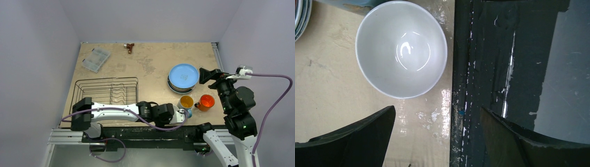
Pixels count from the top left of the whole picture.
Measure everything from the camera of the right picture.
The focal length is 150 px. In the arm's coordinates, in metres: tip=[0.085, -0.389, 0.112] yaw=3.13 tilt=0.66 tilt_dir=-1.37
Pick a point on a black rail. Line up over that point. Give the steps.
Black rail: pixel (489, 52)
Where the gripper would land: (449, 87)
Gap right in the picture: about 0.060 m
Gap up in the picture: about 0.057 m
Picture right, in the arm's axes = (cos(yaw), sin(yaw)) = (cos(3.13), sin(3.13)) = (-1.000, 0.012)
Picture up, in the arm's axes = (-sin(yaw), cos(yaw)) = (-0.012, -1.000)
Move = gap right * picture right + gap up * picture up = 0.060 * (-1.000, 0.012) + 0.057 * (-0.012, -1.000) = (-0.061, -0.056) m
New position = tip + move = (0.085, -0.389) + (-0.061, -0.056) = (0.024, -0.445) m
Distance to move = sqrt((-0.061)^2 + (-0.056)^2) = 0.083 m
Already lined up (within 0.02 m)? 0.083 >= 0.02, so no
